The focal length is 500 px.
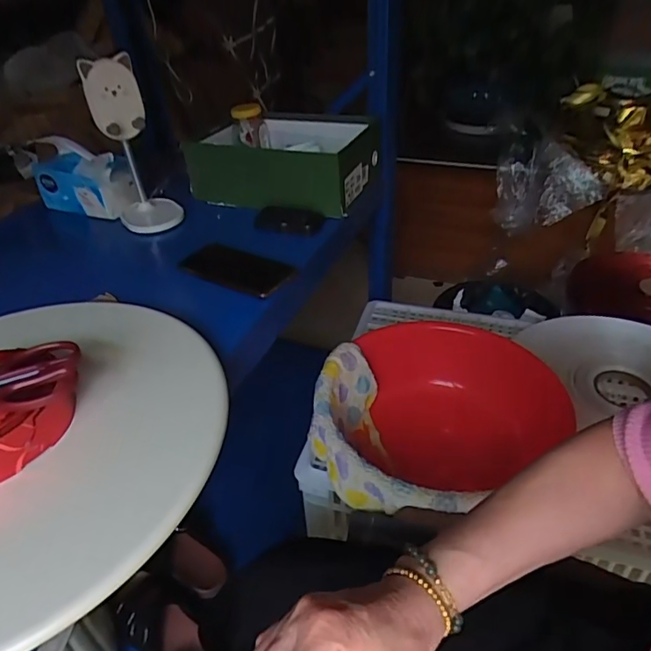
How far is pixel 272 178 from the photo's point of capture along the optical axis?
87.8cm

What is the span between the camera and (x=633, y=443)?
32.4cm

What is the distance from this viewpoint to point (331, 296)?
170.6 cm

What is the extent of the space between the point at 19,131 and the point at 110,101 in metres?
0.707

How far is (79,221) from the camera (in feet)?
3.149

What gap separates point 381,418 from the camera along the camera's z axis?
764mm

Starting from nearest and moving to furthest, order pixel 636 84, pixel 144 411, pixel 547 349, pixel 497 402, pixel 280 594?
pixel 280 594 < pixel 144 411 < pixel 497 402 < pixel 547 349 < pixel 636 84

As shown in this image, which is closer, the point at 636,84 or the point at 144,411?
the point at 144,411

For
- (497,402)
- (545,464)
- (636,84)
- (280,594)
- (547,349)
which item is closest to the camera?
(545,464)

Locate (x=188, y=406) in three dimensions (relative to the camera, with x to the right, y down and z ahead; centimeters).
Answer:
(-14.3, 8.4, 51.5)

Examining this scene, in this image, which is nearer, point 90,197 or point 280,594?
point 280,594

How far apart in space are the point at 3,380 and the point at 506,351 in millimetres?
628

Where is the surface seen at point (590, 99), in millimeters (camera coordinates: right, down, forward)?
(698, -596, 1309)

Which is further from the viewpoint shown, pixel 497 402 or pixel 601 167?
pixel 601 167

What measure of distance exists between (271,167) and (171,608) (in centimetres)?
73.2

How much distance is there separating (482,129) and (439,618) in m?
1.608

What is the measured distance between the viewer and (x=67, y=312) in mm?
610

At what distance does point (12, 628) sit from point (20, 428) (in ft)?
0.602

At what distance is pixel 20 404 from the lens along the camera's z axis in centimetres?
41.2

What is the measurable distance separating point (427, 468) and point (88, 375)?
1.492 ft

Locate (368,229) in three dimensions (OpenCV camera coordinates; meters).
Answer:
(0.132, -0.298, 1.537)

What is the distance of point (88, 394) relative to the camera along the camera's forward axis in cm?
50.7

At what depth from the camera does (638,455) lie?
1.045 feet
